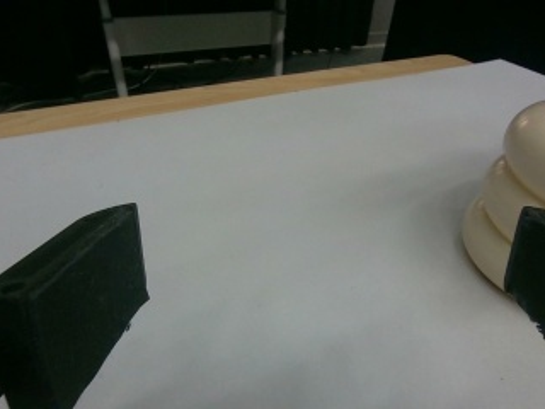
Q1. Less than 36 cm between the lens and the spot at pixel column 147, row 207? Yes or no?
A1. yes

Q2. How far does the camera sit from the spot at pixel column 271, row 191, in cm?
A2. In camera coordinates, the spot at pixel column 271, row 191 has a depth of 28.7 cm.

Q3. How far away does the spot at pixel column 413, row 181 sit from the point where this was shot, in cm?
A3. In camera coordinates, the spot at pixel column 413, row 181 has a depth of 30.8 cm.

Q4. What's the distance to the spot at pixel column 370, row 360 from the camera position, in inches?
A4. In camera coordinates, the spot at pixel column 370, row 360 has a depth of 7.2 in.

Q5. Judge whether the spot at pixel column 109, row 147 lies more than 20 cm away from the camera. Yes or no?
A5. yes

